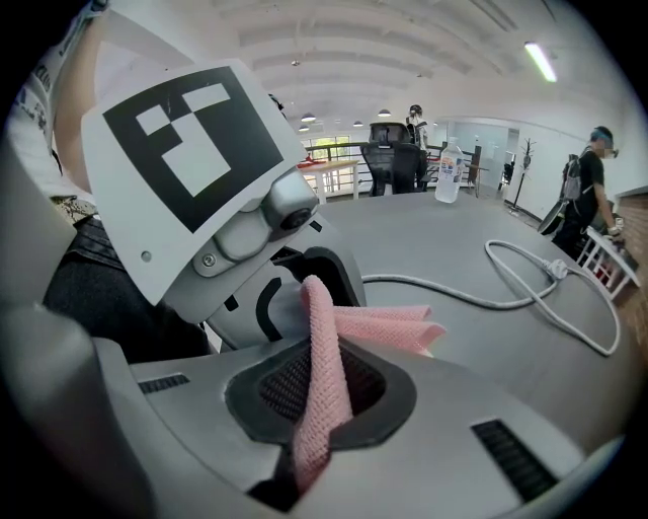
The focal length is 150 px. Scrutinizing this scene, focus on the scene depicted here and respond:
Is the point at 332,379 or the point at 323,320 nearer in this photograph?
the point at 332,379

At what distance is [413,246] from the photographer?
243mm

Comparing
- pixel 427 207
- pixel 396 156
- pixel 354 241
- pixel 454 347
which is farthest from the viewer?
pixel 396 156

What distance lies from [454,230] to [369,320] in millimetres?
305

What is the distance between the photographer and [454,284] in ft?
0.553

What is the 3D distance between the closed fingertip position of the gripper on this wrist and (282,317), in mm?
76

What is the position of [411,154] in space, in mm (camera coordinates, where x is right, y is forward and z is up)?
(643, 930, 778)

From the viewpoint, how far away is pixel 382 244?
0.257 metres

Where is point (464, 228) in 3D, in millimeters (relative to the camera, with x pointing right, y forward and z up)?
(315, 274, 67)

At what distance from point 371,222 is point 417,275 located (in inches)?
6.86

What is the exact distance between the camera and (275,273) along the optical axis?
3.58 inches

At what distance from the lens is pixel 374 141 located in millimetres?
1012

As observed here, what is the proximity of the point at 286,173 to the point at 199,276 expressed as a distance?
0.064 meters

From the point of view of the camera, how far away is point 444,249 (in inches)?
8.89

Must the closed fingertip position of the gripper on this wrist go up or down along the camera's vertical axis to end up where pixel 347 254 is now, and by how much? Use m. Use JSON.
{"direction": "up", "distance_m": 0.055}

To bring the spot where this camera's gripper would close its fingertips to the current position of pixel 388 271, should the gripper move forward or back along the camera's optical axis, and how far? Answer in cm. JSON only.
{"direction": "forward", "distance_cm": 9.9}

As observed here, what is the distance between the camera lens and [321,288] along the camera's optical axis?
0.113 metres

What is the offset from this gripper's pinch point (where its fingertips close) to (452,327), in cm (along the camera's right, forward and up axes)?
(14.0, 1.9, -2.1)

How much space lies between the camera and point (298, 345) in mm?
82

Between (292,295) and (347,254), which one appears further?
(292,295)

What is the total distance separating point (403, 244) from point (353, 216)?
154 mm

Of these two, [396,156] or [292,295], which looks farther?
[396,156]

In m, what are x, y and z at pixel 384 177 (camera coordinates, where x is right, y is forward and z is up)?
(0.542, 1.276, 0.746)

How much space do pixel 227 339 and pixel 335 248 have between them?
0.096m

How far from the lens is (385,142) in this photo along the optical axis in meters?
0.960

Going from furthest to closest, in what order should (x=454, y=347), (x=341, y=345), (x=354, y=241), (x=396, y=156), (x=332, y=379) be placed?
(x=396, y=156) > (x=354, y=241) > (x=454, y=347) > (x=341, y=345) > (x=332, y=379)

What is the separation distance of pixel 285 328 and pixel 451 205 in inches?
21.55
